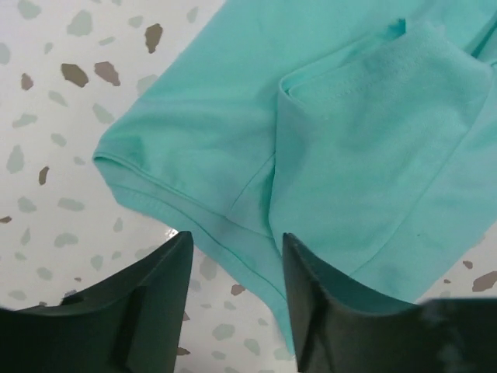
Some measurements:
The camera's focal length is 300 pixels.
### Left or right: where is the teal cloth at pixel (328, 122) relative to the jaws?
right

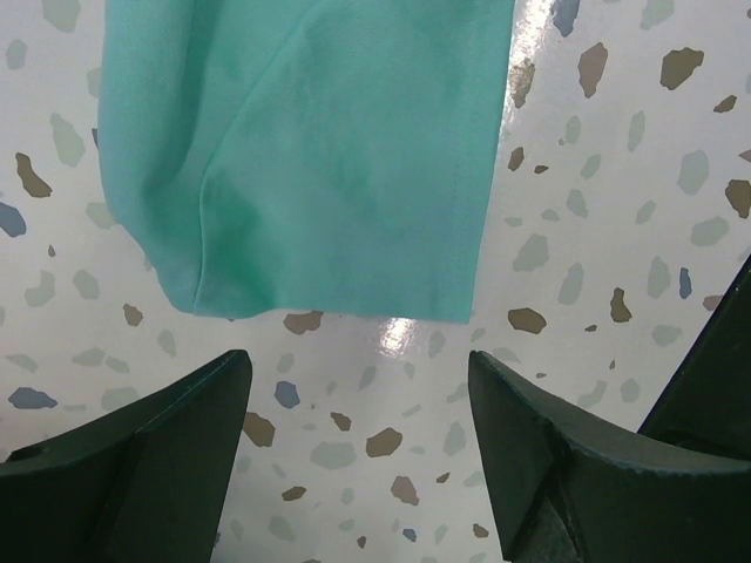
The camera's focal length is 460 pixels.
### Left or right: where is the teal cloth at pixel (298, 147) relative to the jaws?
left

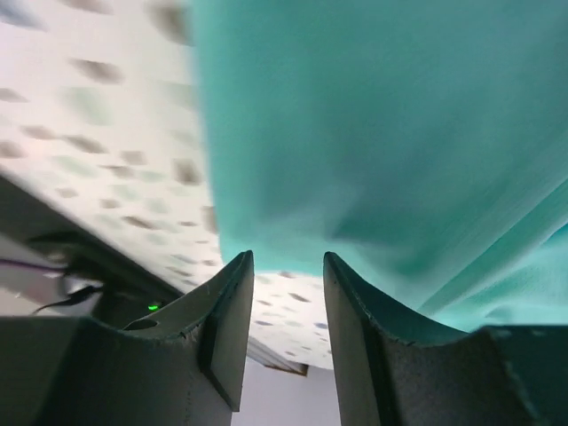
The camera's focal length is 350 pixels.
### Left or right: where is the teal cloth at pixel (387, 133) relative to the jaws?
right

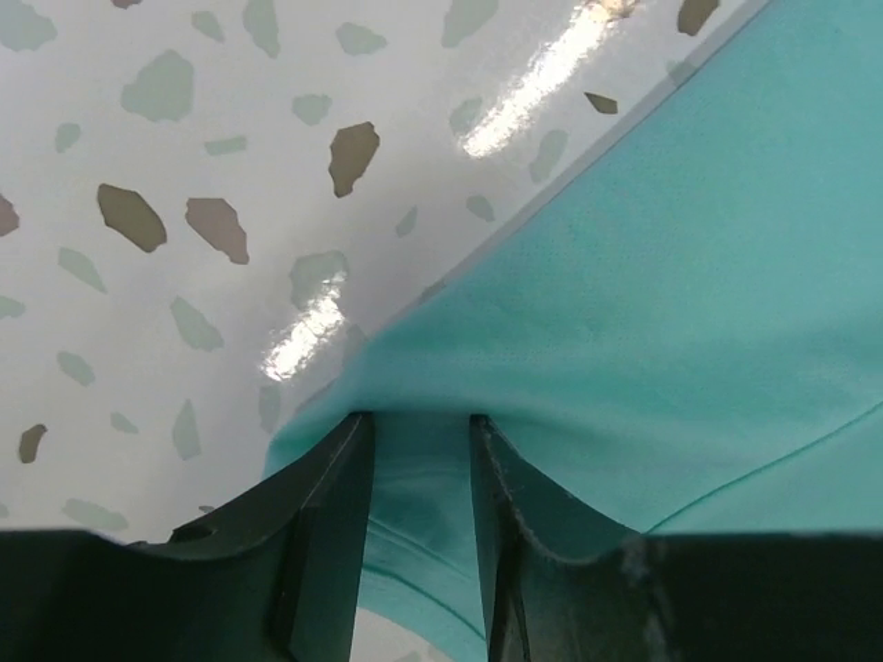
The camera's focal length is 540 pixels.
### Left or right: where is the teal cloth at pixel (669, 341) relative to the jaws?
right

